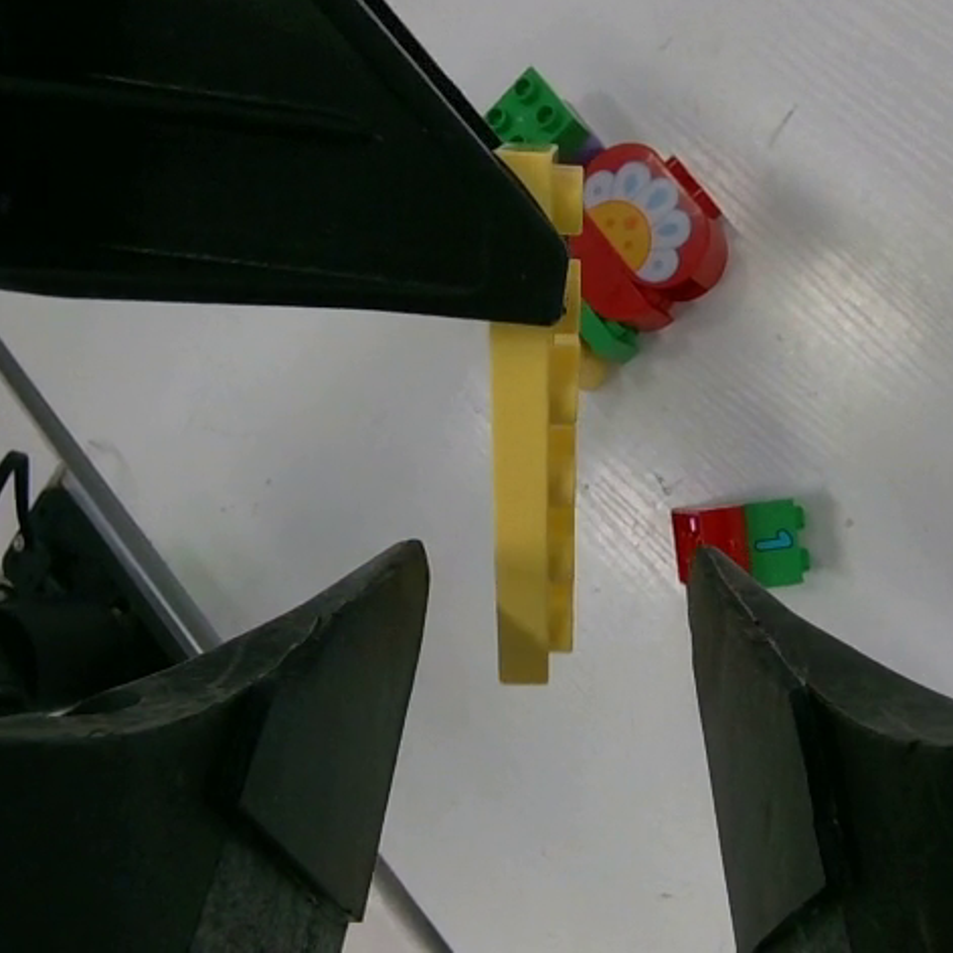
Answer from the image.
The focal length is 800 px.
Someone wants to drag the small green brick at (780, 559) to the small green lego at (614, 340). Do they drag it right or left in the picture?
left
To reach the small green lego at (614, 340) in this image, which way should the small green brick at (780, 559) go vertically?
up
